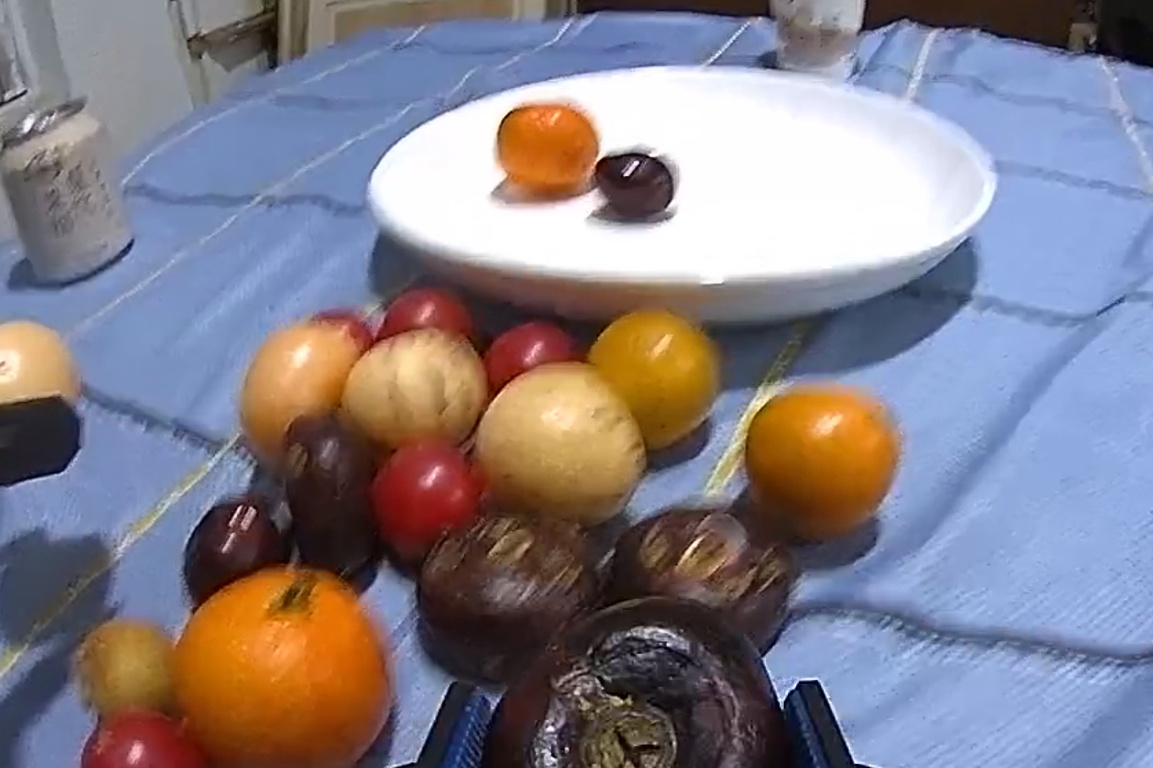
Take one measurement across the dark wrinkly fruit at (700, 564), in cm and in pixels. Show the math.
Real size ~ 4.0 cm
Opposite edges: (620, 537), (790, 596)
Apparent size = sqrt((790 - 620)**2 + (596 - 537)**2) = 180 px
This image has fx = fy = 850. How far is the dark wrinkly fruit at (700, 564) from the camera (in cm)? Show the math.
Distance from the camera = focal length * real size / apparent size = 850 * 4.0 / 180 = 18.9 cm
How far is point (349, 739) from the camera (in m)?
0.152
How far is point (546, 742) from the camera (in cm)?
11.0
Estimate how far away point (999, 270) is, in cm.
31.6
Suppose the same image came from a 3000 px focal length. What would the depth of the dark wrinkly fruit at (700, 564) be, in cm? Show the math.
Distance from the camera = focal length * real size / apparent size = 3000 * 4.0 / 180 = 66.7 cm
